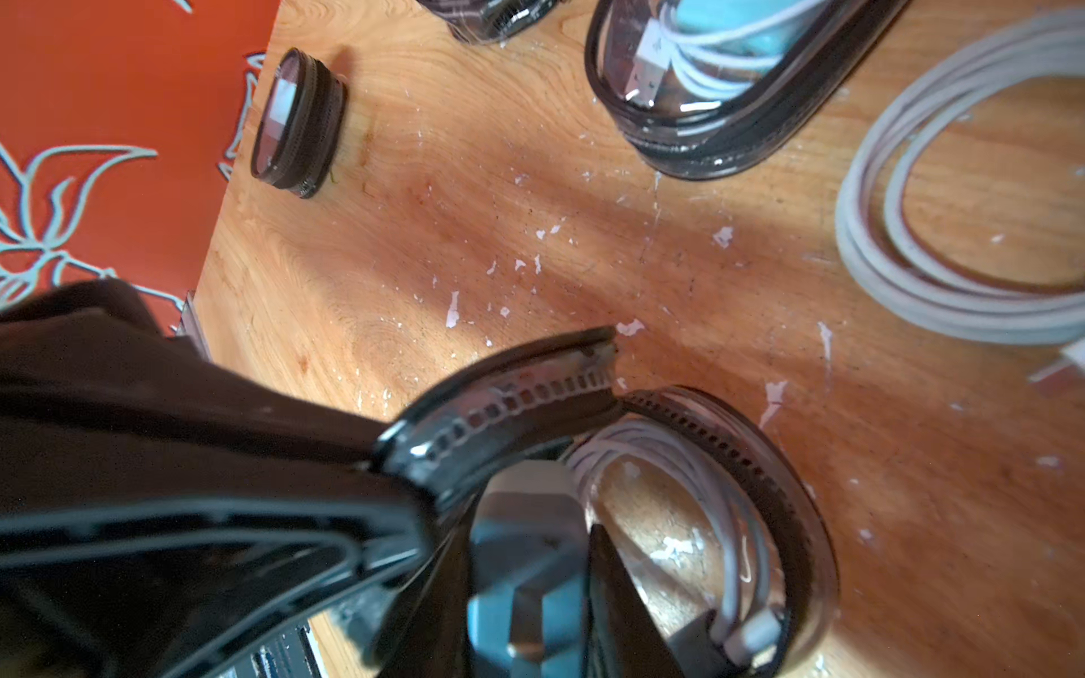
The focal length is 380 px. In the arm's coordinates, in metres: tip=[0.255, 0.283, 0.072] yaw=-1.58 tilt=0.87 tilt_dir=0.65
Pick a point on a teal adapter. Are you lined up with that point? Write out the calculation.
Teal adapter: at (528, 528)
Where the gripper would land, going straight down: (626, 502)
Gap right in the picture ≈ 0.009 m, ignoring height (the point only appears left of the landing spot because of the viewpoint)
Gap up in the picture ≈ 0.008 m, ignoring height (the point only appears below the landing spot because of the viewpoint)
Picture right, in the arm's axes = (cos(yaw), sin(yaw)) = (cos(-1.58), sin(-1.58)) = (-0.009, -1.000)
Picture up, in the arm's axes = (-sin(yaw), cos(yaw)) = (1.000, -0.009)
Move = gap right * picture right + gap up * picture up = 0.009 * (-0.009, -1.000) + 0.008 * (1.000, -0.009) = (0.008, -0.009) m
Goal = tip + move = (0.255, 0.283) + (0.008, -0.009) = (0.263, 0.274) m
Length of the move = sqrt(0.008^2 + (-0.009)^2) = 0.012 m
Lined up (within 0.02 m)? 0.012 < 0.02, so yes
